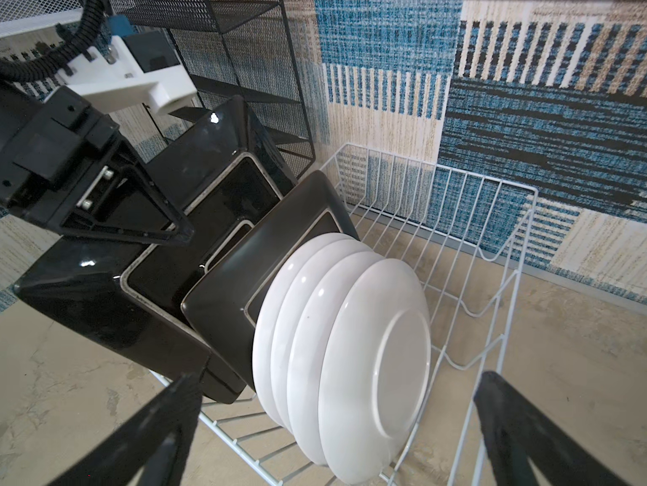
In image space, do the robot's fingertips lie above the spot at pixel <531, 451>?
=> yes
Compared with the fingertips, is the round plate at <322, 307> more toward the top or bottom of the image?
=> top
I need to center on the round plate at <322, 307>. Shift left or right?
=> left
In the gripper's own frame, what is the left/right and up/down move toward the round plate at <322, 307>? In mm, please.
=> left: 12 mm and down: 77 mm
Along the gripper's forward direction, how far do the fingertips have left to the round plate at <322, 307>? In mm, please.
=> 127 mm
